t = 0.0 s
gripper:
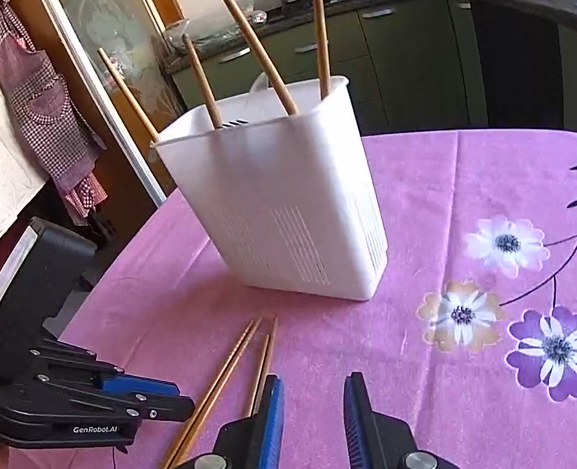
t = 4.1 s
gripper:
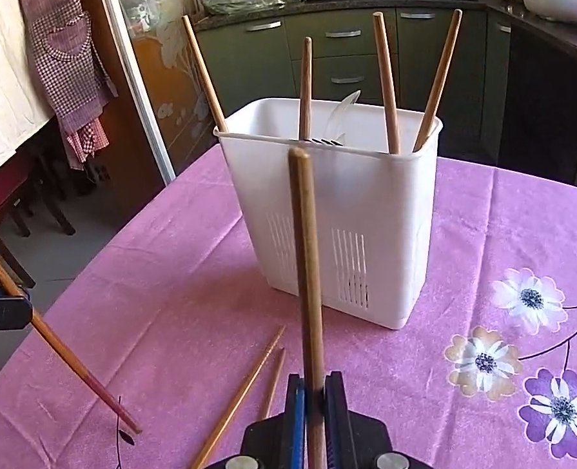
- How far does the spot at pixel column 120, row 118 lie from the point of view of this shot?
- 1.325 m
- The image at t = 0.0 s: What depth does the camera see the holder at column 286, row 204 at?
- 0.259 m
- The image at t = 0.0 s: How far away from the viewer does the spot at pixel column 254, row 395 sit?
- 0.265 m
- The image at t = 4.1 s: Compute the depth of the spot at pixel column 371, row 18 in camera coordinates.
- 1.495 m
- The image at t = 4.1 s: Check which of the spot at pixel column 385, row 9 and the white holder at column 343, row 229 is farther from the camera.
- the spot at pixel column 385, row 9
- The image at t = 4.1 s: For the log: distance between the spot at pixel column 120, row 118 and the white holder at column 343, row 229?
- 1.323 m
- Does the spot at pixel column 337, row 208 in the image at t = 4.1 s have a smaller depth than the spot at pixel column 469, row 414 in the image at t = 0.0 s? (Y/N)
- N
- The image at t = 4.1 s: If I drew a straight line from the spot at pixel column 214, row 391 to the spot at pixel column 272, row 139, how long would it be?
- 0.190 m
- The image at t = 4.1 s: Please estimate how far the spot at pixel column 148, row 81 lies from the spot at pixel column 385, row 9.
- 0.993 m
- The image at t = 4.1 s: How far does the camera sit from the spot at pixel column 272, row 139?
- 0.239 m
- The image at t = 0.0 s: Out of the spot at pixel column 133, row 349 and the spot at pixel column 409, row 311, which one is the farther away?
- the spot at pixel column 133, row 349
